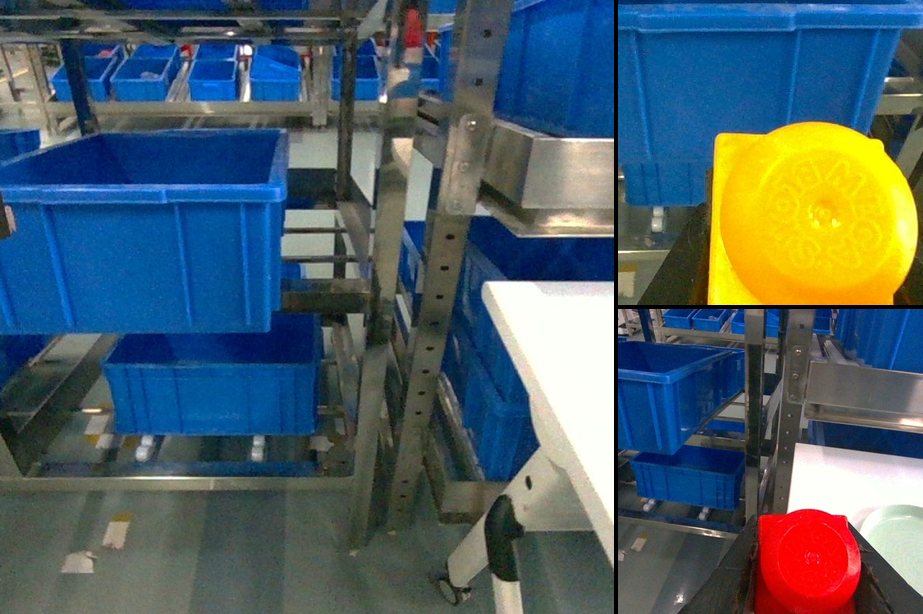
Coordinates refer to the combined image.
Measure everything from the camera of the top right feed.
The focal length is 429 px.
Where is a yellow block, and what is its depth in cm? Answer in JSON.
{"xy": [810, 244], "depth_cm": 6.3}
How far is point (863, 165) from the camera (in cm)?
6.6
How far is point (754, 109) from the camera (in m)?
0.405
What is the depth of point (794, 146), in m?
0.068
